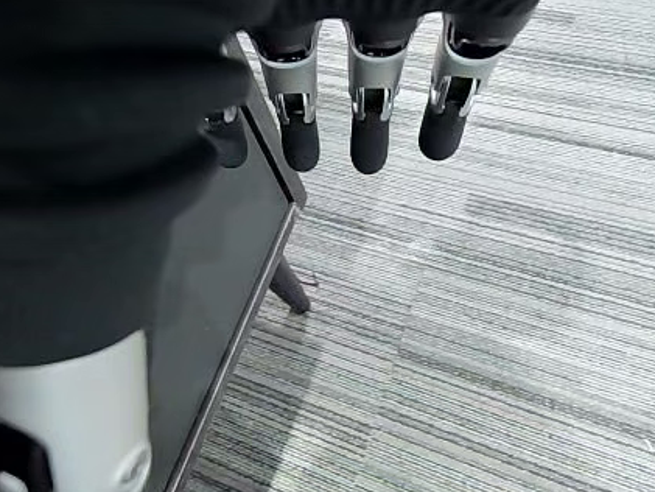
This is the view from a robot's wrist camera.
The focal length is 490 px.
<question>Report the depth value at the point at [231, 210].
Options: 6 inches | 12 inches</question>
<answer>12 inches</answer>
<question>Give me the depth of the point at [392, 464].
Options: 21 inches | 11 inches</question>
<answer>21 inches</answer>
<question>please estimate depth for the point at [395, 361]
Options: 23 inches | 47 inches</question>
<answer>23 inches</answer>
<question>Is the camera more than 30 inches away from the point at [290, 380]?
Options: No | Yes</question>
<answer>No</answer>
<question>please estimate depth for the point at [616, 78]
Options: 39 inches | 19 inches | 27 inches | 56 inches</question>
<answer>27 inches</answer>
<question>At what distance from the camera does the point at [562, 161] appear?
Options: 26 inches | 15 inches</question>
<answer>26 inches</answer>
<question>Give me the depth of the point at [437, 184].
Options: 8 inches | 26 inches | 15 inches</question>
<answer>26 inches</answer>
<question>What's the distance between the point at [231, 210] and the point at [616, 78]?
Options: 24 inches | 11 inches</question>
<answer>24 inches</answer>
